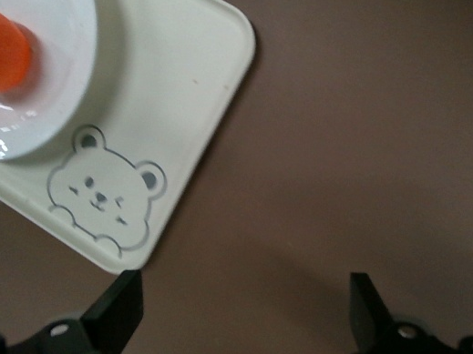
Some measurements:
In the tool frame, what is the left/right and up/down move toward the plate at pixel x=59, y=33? 7.2 in left, then 5.9 in up
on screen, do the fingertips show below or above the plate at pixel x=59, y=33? below
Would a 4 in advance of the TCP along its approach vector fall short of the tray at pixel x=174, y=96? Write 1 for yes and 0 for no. 1
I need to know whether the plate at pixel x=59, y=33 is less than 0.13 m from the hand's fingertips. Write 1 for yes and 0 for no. 0
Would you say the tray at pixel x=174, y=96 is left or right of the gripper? left
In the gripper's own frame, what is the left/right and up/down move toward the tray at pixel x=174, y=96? 2.9 in left, then 3.6 in up
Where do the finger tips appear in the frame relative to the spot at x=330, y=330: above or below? above
